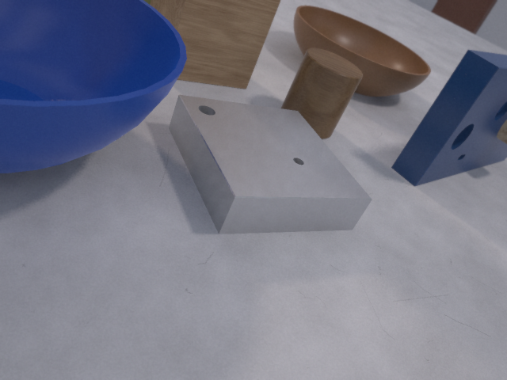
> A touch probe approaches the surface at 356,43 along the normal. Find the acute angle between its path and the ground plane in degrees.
About 37 degrees.
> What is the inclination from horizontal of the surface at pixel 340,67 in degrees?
About 0 degrees.
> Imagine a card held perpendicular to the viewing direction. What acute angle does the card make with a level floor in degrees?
About 57 degrees.
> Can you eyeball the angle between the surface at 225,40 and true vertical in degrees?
About 0 degrees.
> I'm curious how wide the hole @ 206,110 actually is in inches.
About 0.4 inches.
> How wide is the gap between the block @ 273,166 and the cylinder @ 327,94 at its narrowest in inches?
About 0.8 inches.
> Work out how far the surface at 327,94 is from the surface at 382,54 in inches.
About 9.6 inches.
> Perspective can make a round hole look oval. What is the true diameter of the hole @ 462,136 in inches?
About 0.9 inches.
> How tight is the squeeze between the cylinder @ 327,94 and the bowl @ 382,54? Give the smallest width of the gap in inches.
About 2.6 inches.
